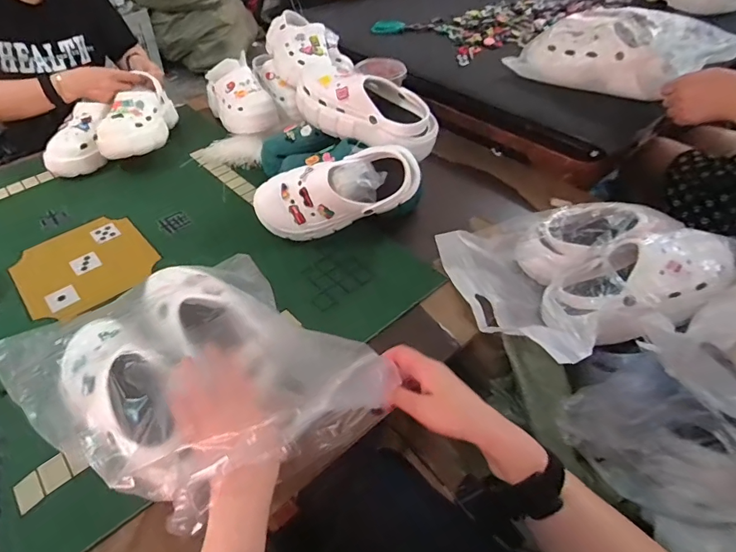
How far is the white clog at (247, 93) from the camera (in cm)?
105.9
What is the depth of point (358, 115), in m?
0.73
